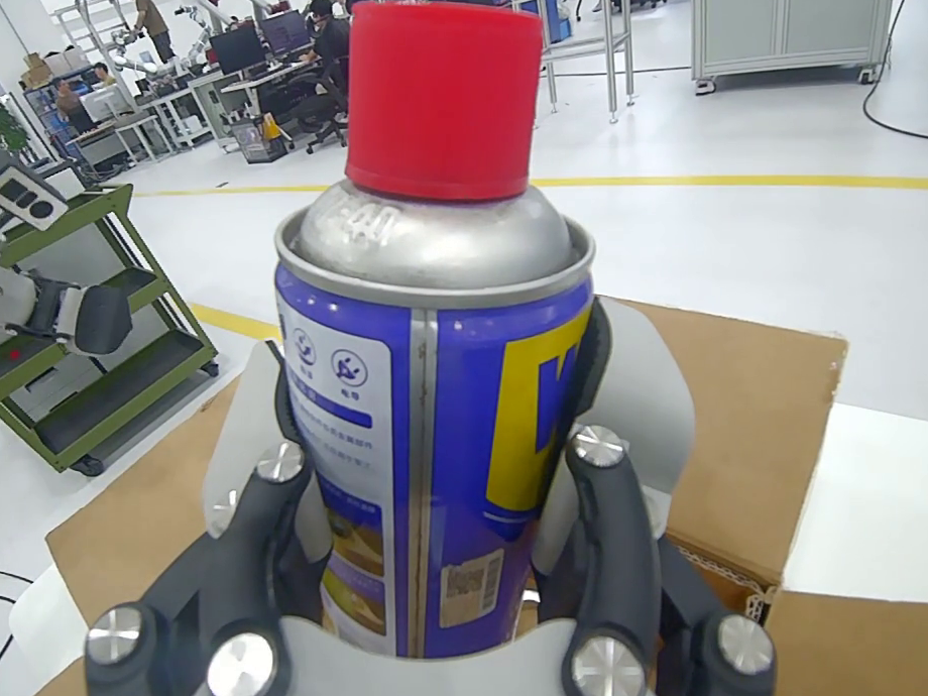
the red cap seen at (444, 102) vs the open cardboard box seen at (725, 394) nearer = red cap
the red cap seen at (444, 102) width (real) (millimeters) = 31
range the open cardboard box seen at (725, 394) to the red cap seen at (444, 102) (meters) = 0.234
